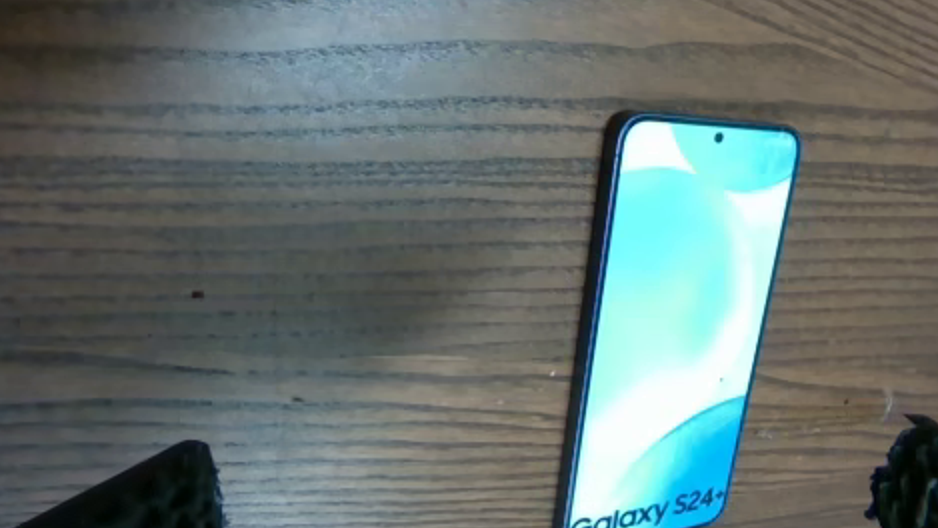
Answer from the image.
Please report the up or down distance, in the wrist camera image, between the gripper's pointing line and the phone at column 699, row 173.
Answer:
0.003 m up
How much left-right adjustment before the fingers are lined up with the phone?
[A] 0.053 m to the left
[B] 0.053 m to the right
Answer:
B
Moving forward 0.16 m along where it's aimed, does the hand stay short of the phone?
[A] No
[B] Yes
Answer:
A
